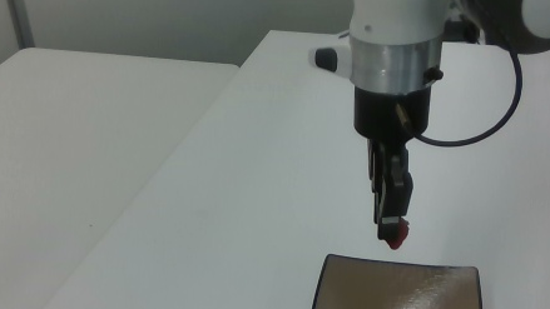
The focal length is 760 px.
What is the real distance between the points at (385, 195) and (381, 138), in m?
0.058
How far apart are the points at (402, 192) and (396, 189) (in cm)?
0.8
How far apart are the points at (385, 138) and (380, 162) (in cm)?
3.9
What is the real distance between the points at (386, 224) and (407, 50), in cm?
20.2
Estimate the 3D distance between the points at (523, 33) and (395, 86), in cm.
13.2
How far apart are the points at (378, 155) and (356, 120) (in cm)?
4.4
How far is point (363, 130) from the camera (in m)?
0.773
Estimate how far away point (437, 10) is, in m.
0.703
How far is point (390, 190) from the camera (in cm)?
76.2
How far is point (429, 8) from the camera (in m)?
0.690
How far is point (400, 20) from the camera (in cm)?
69.1
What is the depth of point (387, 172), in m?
0.781
